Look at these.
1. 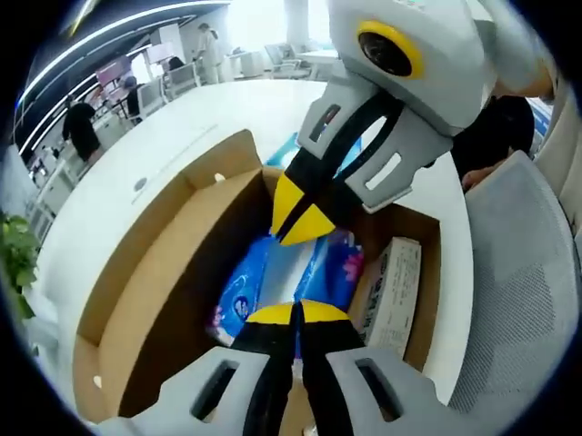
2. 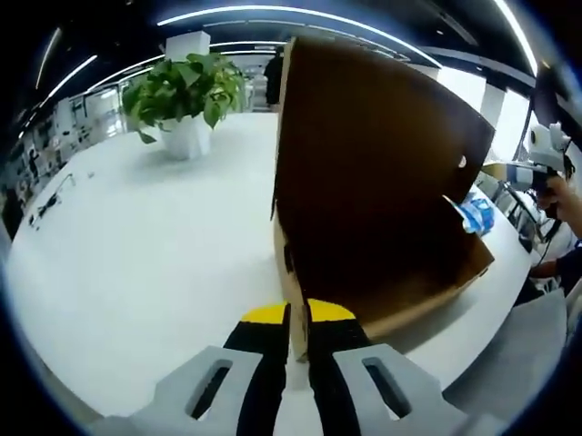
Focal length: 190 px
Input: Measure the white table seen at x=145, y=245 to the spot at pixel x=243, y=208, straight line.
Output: 19 cm
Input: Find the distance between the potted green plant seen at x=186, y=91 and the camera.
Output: 31 cm
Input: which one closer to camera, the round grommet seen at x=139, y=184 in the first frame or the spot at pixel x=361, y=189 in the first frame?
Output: the spot at pixel x=361, y=189 in the first frame
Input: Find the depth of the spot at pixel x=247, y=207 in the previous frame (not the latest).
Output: 15 cm
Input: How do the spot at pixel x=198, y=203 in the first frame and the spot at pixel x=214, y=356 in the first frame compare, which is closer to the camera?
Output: the spot at pixel x=214, y=356 in the first frame
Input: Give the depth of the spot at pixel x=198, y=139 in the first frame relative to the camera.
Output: 38 cm
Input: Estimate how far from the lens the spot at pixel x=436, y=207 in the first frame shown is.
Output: 24 cm
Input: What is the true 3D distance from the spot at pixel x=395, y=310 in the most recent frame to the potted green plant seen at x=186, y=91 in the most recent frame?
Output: 56 cm
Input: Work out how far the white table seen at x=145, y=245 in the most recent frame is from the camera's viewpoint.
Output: 24 cm
